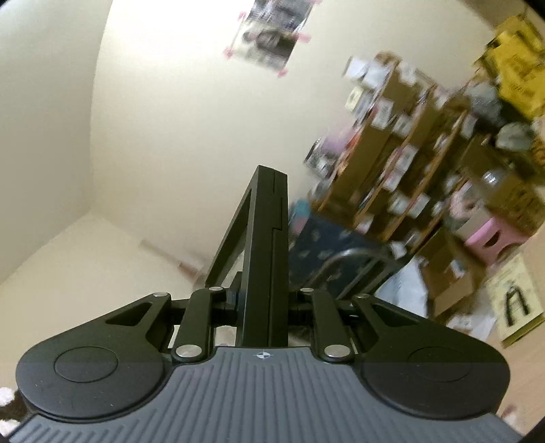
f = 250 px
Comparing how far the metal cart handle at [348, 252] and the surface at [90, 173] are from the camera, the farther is the surface at [90, 173].
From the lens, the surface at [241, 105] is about 124 cm away.
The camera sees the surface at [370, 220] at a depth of 116 cm.
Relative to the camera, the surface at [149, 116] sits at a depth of 136 cm.
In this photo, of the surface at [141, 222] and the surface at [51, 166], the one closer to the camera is the surface at [51, 166].
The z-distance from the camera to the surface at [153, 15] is 101 cm.
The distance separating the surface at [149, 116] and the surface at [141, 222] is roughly 84 cm.
